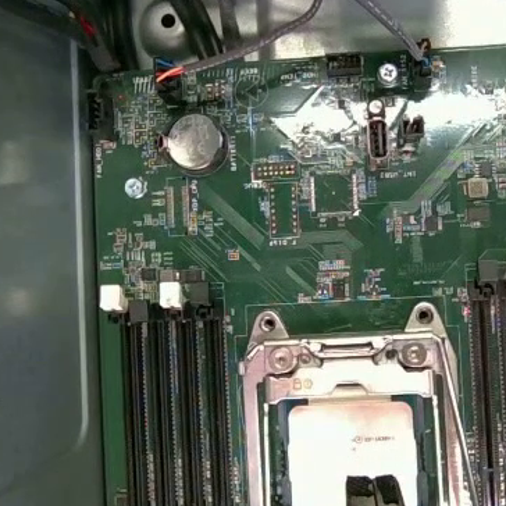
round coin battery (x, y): 195,142
